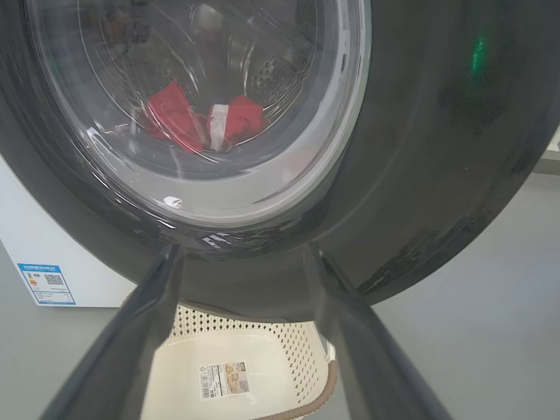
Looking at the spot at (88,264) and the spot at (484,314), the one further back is the spot at (484,314).
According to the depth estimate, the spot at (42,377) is 16.6 inches from the camera.
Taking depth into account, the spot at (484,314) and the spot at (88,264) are 32.3 inches apart.
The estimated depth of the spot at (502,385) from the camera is 22.6 inches.
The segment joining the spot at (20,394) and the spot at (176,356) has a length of 9.6 inches.
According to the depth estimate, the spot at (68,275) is 17.9 inches from the camera.
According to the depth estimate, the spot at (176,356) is 19.5 inches from the camera.
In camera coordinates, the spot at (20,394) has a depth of 15.6 inches.
